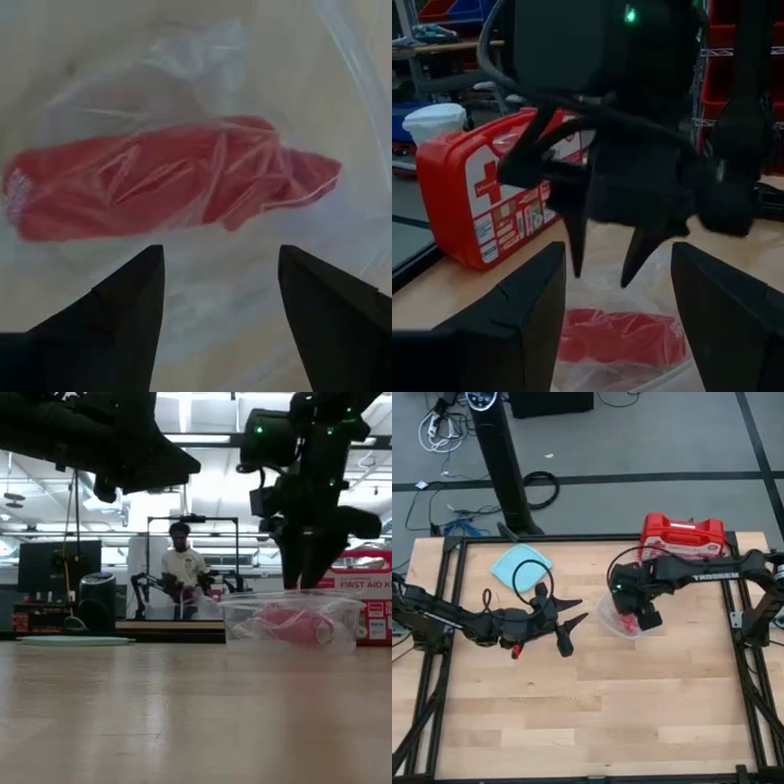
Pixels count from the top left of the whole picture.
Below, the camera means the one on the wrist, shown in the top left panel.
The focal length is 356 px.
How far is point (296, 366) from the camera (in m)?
0.231
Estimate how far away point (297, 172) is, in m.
0.185
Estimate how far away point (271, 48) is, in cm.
17.9
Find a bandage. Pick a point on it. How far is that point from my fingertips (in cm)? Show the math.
Where the fingertips would meet: at (222, 258), depth ≈ 10.9 cm
Bandage: at (163, 180), depth ≈ 16.4 cm
Forward = object depth - fingertip depth = 16.4 - 10.9 = 5.5 cm
Right of the fingertips ≈ -2.2 cm
Down from the fingertips ≈ -2.6 cm
Straight-line distance = √(forward² + right² + down²) = √(5.5² + (-2.2)² + (-2.6)²) = 6.5 cm
